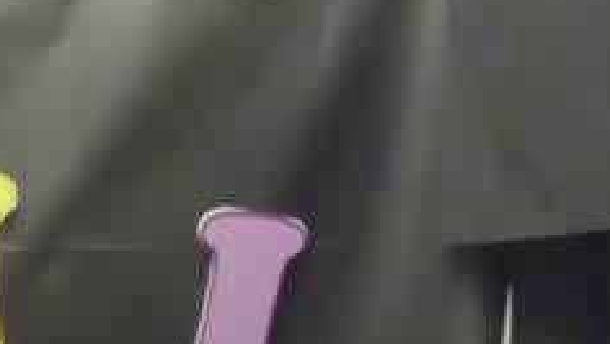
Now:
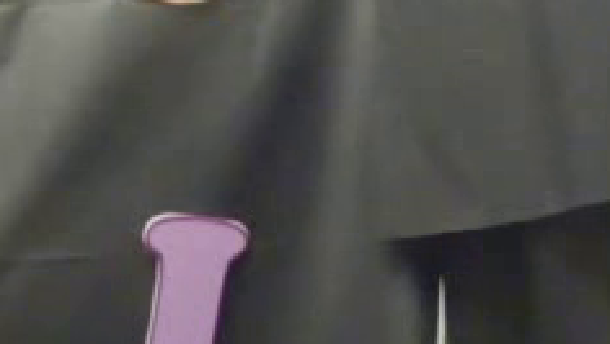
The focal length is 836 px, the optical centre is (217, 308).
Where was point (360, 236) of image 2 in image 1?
[426, 239]
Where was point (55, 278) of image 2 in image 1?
[100, 271]
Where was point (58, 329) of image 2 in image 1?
[100, 326]
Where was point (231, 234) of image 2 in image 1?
[290, 231]
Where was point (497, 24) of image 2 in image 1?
[589, 18]
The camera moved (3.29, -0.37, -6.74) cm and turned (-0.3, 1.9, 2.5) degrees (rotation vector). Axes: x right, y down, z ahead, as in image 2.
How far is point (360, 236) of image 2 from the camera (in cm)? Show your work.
Match in image 1: (426, 239)
Lens distortion: too large to triangulate
Estimated depth: about 108.8 cm
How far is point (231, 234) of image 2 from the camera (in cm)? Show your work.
Match in image 1: (290, 231)
Lens distortion: too large to triangulate
Estimated depth: about 109.0 cm
